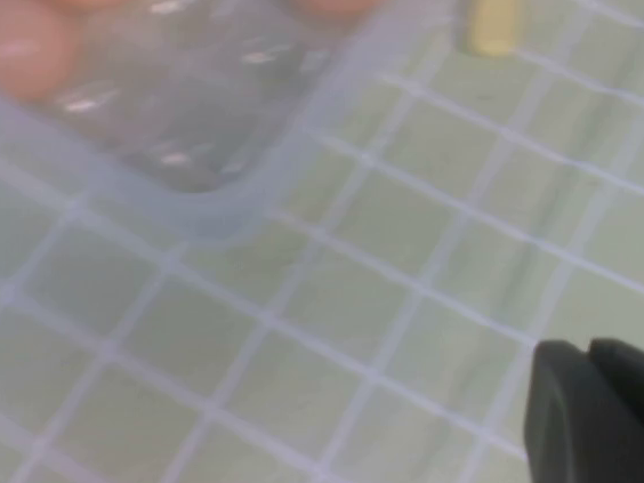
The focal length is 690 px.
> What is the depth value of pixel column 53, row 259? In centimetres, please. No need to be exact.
approximately 29 centimetres
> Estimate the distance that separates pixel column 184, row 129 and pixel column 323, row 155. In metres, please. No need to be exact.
approximately 0.06 metres
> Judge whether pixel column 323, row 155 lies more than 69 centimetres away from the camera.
no
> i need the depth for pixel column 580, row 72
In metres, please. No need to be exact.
approximately 0.32 metres
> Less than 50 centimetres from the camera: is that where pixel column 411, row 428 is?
yes
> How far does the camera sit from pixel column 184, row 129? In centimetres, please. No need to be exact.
approximately 30 centimetres
